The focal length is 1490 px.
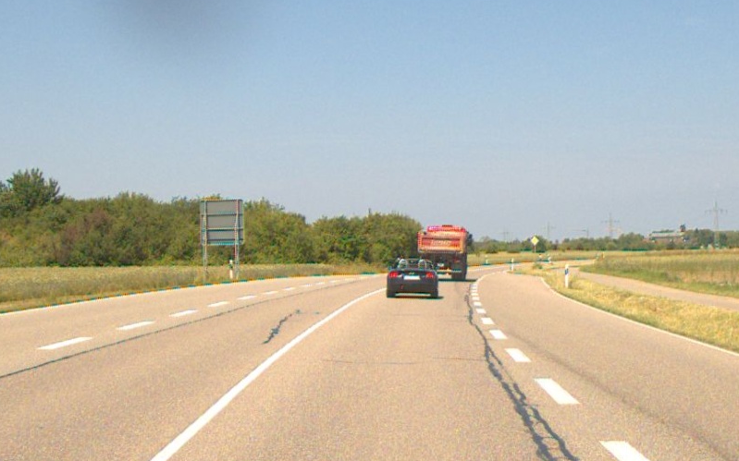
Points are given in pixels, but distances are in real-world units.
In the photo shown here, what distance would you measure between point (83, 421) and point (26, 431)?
901 mm

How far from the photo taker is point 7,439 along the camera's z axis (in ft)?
40.3

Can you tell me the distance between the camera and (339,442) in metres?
12.2

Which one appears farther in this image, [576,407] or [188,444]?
[576,407]

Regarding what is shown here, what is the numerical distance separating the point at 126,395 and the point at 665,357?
9767mm

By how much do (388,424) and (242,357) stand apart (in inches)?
331

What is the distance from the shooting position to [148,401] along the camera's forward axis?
15343 millimetres

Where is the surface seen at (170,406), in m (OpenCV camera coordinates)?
(-1.97, 1.67, 14.93)

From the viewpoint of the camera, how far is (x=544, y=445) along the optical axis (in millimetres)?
12324

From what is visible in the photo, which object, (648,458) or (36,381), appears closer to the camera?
(648,458)

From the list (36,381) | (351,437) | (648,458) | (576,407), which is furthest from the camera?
(36,381)

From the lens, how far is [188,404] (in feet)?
49.5

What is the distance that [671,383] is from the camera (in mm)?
18009

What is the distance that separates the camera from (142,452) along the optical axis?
1150cm

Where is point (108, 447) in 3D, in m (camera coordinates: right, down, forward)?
(-2.04, 1.62, 11.79)

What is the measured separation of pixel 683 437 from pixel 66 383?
7.70 metres

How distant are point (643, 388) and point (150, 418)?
20.5 ft

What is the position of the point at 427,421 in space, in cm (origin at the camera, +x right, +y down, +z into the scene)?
(54, 168, 1370)

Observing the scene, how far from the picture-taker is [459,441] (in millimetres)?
12322

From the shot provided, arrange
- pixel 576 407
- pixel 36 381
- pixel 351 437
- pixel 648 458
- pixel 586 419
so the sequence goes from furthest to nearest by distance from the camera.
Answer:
pixel 36 381 → pixel 576 407 → pixel 586 419 → pixel 351 437 → pixel 648 458

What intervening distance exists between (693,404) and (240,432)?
5.26 metres

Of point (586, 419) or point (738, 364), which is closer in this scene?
point (586, 419)

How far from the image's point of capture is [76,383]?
56.8 ft
